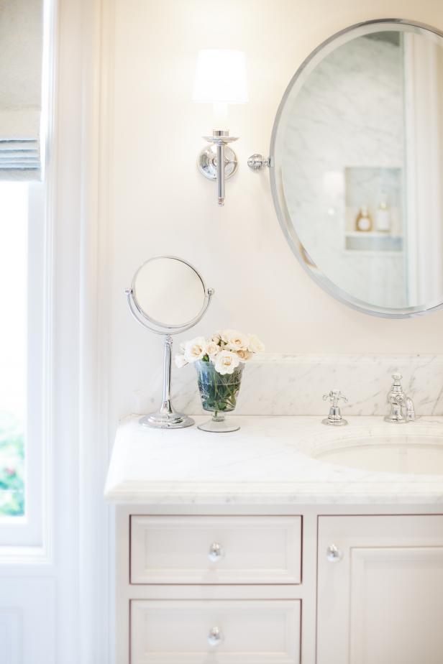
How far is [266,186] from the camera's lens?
1.63 meters

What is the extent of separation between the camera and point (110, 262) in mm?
1611

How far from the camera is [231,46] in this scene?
161 cm

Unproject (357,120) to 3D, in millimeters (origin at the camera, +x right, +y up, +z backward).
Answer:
(352, 547, -1614)

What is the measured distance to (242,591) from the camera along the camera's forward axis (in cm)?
112

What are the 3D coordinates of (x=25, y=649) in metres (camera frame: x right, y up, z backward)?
(-0.52, -0.84, -1.66)

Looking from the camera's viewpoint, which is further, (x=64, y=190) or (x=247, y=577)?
(x=64, y=190)

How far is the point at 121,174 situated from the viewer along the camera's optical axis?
1604 mm

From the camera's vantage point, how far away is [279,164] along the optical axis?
1.60 meters

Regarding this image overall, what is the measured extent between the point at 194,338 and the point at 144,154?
490 mm

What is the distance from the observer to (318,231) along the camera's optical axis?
1.61 meters

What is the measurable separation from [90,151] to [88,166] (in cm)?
4

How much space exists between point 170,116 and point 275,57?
31cm

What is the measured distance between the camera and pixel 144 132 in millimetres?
1604

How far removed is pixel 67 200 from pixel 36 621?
1.11 m

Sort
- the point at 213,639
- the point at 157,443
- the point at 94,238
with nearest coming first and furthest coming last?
the point at 213,639
the point at 157,443
the point at 94,238

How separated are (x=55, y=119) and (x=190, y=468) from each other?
987 mm

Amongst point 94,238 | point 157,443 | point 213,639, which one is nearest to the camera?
point 213,639

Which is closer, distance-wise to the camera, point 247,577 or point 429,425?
point 247,577

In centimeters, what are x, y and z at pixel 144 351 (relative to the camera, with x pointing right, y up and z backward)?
(-20, -5, -163)

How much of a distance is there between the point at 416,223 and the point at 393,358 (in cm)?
36

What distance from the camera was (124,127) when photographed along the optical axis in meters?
1.60

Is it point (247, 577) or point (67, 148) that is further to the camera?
point (67, 148)
